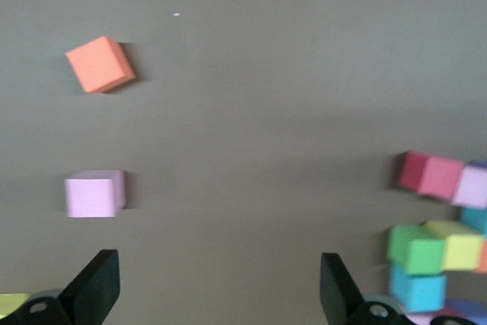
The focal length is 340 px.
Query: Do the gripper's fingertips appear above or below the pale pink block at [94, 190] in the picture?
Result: Below.
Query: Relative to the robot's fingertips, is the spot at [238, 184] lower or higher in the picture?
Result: Higher.
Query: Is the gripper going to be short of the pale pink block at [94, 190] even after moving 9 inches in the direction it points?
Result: Yes.
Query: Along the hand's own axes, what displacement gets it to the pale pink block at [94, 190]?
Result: Left 8.2 inches, down 1.6 inches, forward 13.3 inches.
